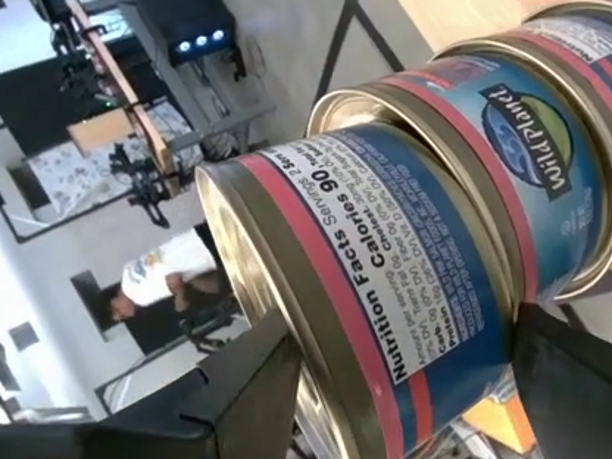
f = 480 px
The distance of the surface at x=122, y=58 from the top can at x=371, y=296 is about 389.5cm.
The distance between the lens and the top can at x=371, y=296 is 8.4cm.
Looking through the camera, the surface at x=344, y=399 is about 8.3cm away.
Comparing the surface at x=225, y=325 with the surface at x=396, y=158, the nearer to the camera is the surface at x=396, y=158.
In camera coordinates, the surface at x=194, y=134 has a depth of 349.1cm.
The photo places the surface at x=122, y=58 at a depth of 355.4cm.
